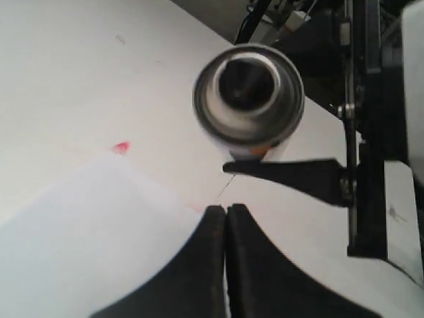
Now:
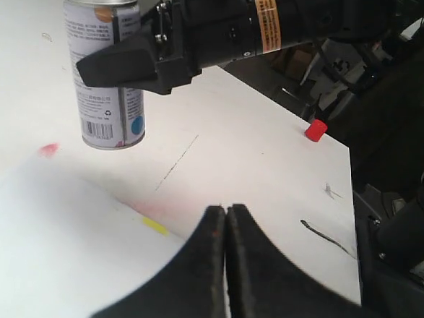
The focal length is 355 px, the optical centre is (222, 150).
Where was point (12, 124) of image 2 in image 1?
[90, 120]
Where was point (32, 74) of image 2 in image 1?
[108, 74]
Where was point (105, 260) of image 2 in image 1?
hidden
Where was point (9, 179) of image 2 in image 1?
[87, 172]
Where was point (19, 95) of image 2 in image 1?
[96, 93]
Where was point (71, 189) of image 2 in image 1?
[142, 187]
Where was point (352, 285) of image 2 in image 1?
[420, 316]
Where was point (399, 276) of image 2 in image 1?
out of view
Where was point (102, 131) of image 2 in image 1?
moved
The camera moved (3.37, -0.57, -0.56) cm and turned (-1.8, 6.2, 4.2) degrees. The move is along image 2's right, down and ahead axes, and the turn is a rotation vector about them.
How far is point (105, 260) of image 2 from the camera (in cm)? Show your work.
Same point in image 1: hidden, so can't triangulate
Depth by eye ≈ 32.8 cm
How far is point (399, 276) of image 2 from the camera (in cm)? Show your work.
Same point in image 1: out of view, so can't triangulate
Depth by eye ≈ 50.9 cm
